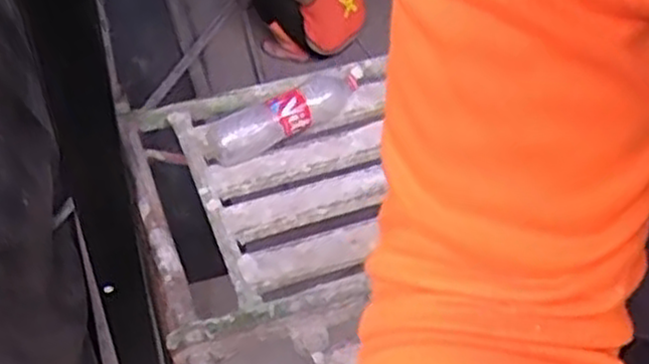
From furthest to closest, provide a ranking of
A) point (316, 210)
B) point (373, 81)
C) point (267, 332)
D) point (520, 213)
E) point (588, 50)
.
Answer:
point (373, 81), point (316, 210), point (267, 332), point (520, 213), point (588, 50)

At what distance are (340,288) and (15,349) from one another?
0.95m

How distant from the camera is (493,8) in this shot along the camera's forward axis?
23.3 centimetres

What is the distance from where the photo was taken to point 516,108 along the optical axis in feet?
0.79

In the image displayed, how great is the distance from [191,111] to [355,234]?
403 mm

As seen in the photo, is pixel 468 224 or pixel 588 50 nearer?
pixel 588 50

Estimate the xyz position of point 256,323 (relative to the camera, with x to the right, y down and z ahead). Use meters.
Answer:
(-0.111, 0.229, 1.282)

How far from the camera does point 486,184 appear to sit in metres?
0.25

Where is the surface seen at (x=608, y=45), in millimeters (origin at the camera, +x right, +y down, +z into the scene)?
(80, -38, 228)

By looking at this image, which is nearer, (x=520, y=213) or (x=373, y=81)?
(x=520, y=213)

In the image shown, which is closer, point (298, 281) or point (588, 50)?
point (588, 50)

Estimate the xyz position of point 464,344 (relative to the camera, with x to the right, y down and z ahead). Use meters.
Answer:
(0.048, 0.056, 0.273)

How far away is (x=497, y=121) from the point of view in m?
0.24

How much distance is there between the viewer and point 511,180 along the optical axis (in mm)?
249

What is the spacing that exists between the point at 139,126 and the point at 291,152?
30.2 centimetres

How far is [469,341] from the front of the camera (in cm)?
27.2

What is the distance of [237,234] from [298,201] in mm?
122

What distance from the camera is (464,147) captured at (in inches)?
9.96

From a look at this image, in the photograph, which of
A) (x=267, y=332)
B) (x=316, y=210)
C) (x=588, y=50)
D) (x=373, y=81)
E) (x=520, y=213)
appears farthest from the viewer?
(x=373, y=81)

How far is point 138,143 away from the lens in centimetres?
153.3

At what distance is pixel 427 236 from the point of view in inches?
11.03

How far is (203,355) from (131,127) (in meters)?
0.50

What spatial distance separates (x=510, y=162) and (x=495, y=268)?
3.9 cm
